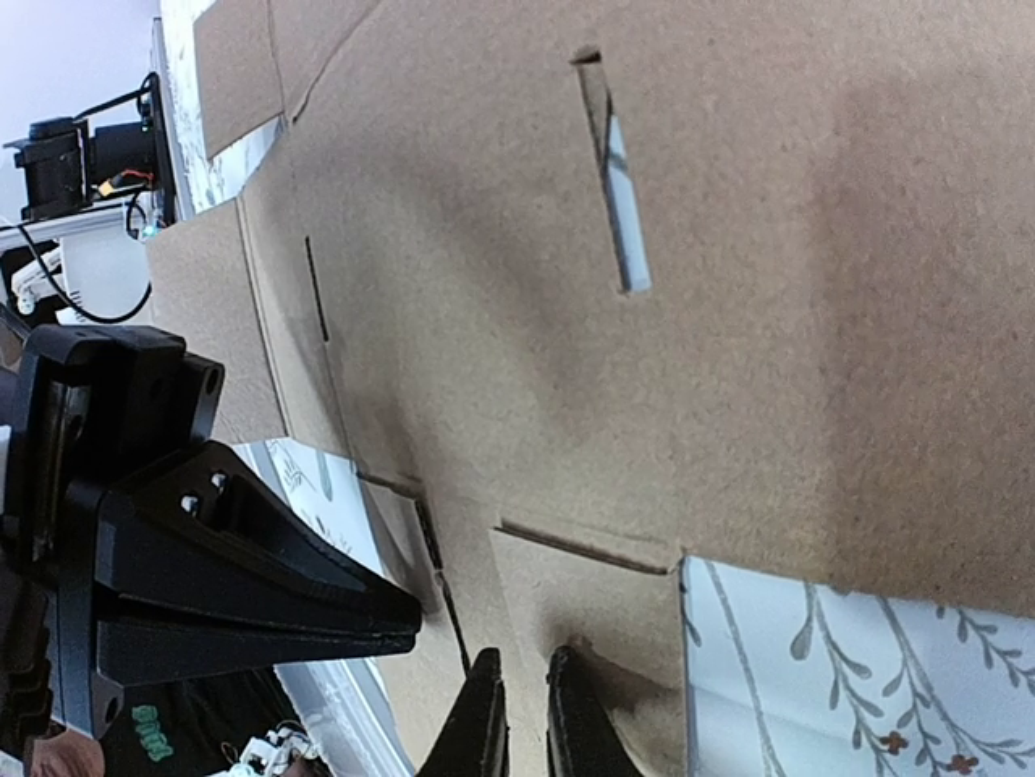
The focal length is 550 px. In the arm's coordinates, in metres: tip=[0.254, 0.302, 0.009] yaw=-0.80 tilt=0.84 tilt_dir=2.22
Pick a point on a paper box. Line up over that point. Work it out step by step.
Paper box: at (728, 243)
Where the gripper would land: (560, 646)
Offset right in the picture ≈ 0.024 m
Offset up in the picture ≈ 0.076 m
Picture right, in the arm's axes = (cos(yaw), sin(yaw)) = (cos(-0.80), sin(-0.80)) = (0.697, -0.717)
Picture up, in the arm's axes = (-sin(yaw), cos(yaw)) = (0.717, 0.697)
Move = offset right · picture right + offset up · picture up = 0.024 · (0.697, -0.717) + 0.076 · (0.717, 0.697) = (0.071, 0.036) m
Goal = tip + move = (0.254, 0.302) + (0.071, 0.036) = (0.325, 0.338) m
Distance to move = √(0.071² + 0.036²) = 0.080 m
Lined up already (within 0.02 m)? 0.080 ≥ 0.02, so no
